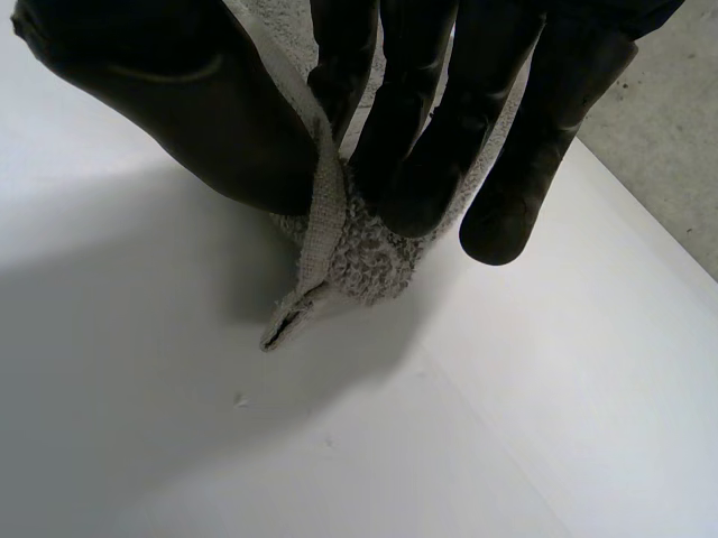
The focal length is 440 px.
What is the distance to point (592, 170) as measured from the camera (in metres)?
0.51

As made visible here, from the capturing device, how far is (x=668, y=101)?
521 mm

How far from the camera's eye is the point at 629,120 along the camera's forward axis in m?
0.55

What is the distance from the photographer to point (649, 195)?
1.830 ft

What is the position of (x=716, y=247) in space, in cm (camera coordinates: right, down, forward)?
(43.8, -2.2, 53.1)

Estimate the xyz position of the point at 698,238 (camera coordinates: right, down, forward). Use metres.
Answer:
(0.423, -0.033, 0.539)

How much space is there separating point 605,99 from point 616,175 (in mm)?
98

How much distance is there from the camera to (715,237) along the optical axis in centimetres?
52.9

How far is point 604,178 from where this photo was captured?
1.699 ft

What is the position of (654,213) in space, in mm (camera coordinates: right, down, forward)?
(382, -66, 558)

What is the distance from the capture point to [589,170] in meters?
0.50

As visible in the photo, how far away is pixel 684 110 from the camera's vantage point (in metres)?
0.51

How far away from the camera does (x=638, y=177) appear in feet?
1.83

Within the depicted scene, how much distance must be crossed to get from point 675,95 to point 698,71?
3.0 cm
